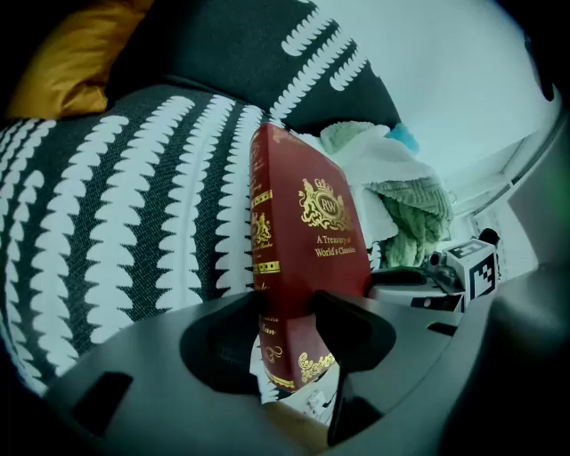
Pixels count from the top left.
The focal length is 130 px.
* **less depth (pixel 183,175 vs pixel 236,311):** pixel 236,311
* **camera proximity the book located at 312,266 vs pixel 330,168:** the book located at 312,266
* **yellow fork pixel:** not in view
